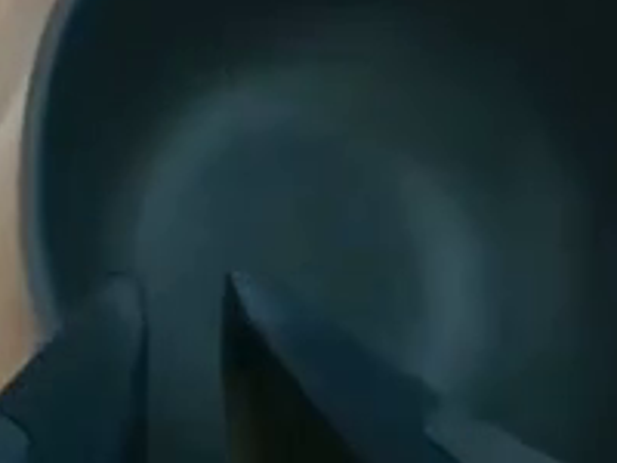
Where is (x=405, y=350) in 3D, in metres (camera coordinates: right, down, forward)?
(0.020, 0.026, 0.237)

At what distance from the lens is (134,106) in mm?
204

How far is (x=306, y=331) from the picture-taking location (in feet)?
0.303

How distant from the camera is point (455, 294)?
244 mm

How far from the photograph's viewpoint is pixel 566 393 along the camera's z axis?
0.233m

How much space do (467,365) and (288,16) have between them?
8.7 centimetres

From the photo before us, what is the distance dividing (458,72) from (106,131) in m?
0.085

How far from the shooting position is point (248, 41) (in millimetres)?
220

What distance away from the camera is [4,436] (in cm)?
6.7

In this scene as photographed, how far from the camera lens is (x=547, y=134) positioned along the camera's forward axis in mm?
239

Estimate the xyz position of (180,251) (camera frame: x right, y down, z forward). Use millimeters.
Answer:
(-28, 4, 218)

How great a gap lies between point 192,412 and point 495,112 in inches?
3.82

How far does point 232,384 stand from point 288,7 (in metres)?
0.134

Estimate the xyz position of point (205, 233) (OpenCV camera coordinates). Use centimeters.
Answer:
(-2.3, 0.0, 22.2)

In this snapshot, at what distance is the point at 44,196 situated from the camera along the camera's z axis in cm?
15.9

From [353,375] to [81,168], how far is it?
0.385ft

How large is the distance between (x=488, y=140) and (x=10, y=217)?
11.1 cm

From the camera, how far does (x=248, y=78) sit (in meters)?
0.226
